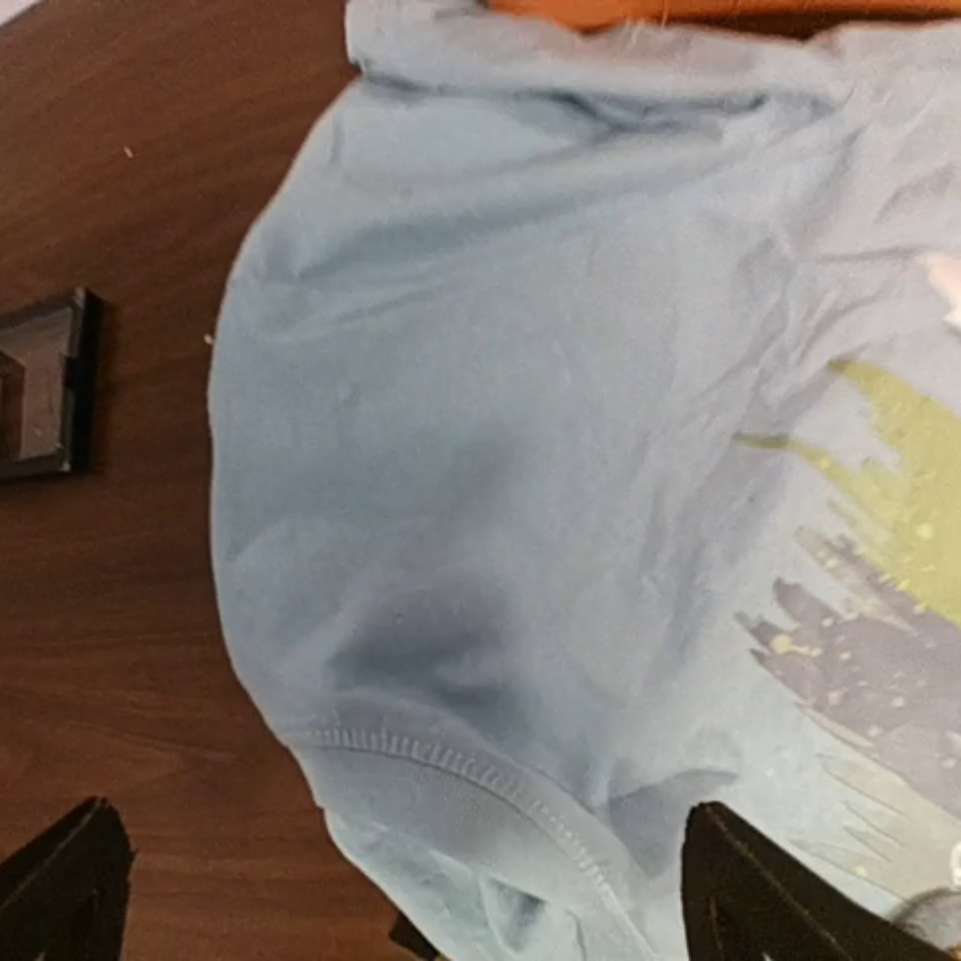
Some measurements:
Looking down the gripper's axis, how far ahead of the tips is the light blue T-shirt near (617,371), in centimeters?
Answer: about 10.2 centimeters
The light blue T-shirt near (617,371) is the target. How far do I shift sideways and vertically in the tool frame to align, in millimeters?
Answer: right 55 millimeters and up 49 millimeters
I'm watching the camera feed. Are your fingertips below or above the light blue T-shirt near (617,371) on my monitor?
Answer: below
